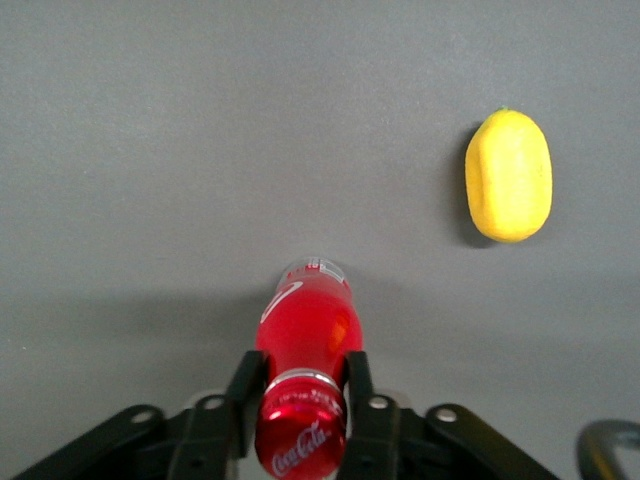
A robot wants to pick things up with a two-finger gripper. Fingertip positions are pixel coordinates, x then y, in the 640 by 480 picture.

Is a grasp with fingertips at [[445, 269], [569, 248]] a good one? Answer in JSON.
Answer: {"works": false, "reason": "misses"}

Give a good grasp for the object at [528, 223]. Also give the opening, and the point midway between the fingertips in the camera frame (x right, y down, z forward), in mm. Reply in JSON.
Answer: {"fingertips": [[440, 170], [556, 182]], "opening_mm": 83, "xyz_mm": [121, -44, 266]}

